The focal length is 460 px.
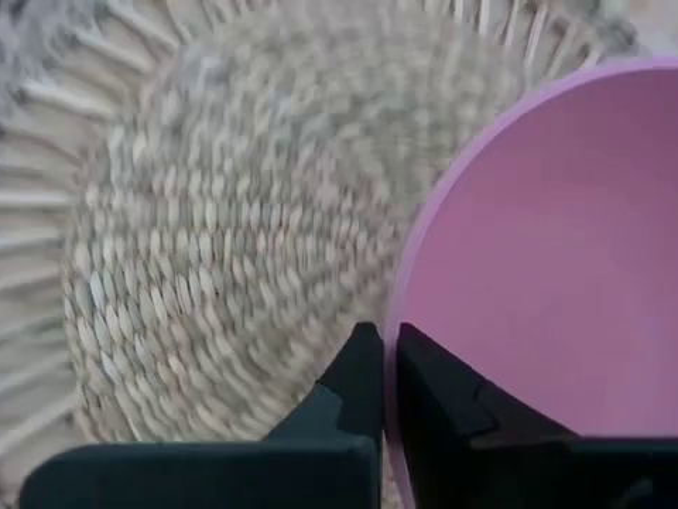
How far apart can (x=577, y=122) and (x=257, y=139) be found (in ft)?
0.384

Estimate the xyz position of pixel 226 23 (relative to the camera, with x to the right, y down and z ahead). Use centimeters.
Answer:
(-4.8, -9.8, 19.5)

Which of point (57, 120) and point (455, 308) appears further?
point (57, 120)

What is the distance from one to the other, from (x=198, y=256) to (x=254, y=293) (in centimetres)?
2.5

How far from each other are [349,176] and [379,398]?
13.2 centimetres

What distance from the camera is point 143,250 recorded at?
0.166 metres

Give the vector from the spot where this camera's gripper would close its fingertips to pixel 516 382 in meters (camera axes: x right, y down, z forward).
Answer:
(0.041, 0.017, 0.021)

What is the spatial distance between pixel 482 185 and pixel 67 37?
0.169 meters

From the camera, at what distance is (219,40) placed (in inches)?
7.57

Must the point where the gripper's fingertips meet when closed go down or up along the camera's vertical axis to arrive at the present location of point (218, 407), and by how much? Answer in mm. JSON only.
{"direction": "down", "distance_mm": 34}

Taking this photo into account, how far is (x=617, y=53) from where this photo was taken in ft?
0.791

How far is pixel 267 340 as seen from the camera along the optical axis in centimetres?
16.8

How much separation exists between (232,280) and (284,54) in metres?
0.101

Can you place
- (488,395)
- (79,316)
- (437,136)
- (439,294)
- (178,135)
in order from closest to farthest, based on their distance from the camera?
(488,395)
(439,294)
(79,316)
(178,135)
(437,136)

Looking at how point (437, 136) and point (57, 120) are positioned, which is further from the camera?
point (437, 136)

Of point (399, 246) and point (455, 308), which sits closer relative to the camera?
point (455, 308)

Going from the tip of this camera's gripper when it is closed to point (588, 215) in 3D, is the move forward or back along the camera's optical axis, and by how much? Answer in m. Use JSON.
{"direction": "forward", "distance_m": 0.023}

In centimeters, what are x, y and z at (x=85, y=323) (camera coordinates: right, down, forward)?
(-8.8, 2.4, 15.7)

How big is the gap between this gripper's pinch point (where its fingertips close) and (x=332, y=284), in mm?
71

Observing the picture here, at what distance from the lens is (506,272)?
129 millimetres

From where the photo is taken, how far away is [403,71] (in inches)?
8.18

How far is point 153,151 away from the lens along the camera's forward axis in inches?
6.91

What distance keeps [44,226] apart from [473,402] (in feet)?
0.523

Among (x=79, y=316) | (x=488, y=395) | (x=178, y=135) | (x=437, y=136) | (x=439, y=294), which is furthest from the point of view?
(x=437, y=136)

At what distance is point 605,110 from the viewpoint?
0.117 metres

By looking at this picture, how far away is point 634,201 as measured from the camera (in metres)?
0.133

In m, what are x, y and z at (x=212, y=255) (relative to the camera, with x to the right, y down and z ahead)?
(-0.047, 0.000, 0.171)
